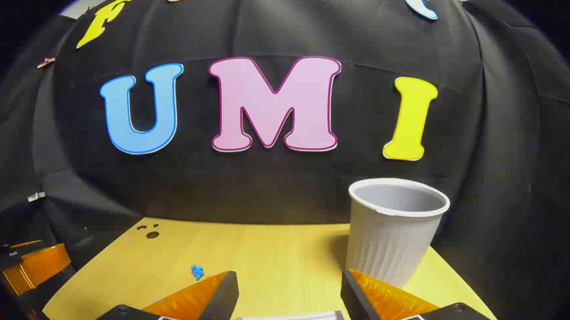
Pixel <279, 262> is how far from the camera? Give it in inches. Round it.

roughly 20 inches

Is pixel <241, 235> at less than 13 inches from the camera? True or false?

false

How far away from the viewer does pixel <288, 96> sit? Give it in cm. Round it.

roughly 61 centimetres

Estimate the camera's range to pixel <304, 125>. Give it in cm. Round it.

roughly 63 centimetres

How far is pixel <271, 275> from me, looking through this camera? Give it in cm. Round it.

roughly 46 centimetres

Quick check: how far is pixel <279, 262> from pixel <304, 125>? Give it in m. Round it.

roughly 0.46 metres

